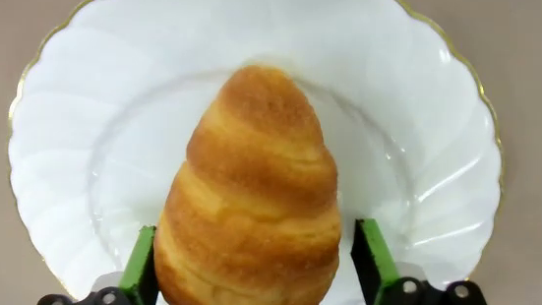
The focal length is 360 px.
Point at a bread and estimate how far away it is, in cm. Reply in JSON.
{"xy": [252, 207], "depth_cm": 10.3}
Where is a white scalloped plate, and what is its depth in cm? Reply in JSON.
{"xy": [223, 30], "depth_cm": 10.8}
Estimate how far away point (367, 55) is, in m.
0.105
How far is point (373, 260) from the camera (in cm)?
11.8
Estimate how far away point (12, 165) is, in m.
0.139
